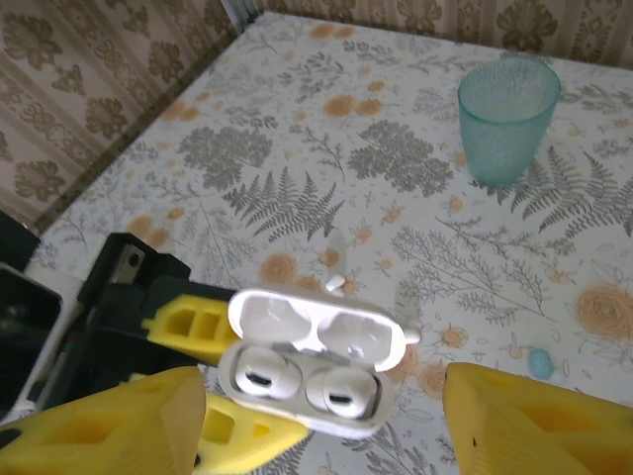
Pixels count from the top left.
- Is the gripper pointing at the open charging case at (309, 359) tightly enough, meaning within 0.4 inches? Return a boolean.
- false
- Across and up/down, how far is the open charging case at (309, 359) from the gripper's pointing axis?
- 0.2 inches left and 0.8 inches down
